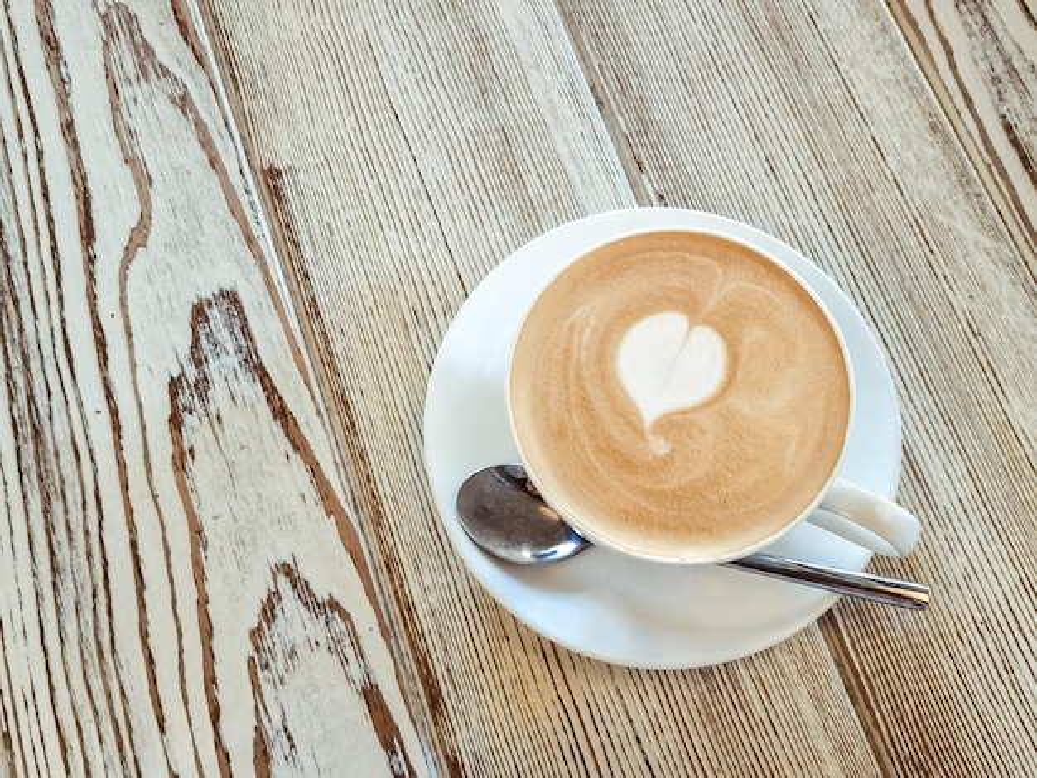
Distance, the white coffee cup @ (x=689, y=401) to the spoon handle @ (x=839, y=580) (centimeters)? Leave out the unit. 6.8
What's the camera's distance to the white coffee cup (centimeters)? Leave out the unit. 43.2
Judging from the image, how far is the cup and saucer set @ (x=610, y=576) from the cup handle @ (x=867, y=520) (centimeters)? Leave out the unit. 7.8
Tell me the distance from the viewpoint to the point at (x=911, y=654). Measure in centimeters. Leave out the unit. 47.3
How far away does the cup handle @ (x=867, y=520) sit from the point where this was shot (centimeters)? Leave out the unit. 41.9
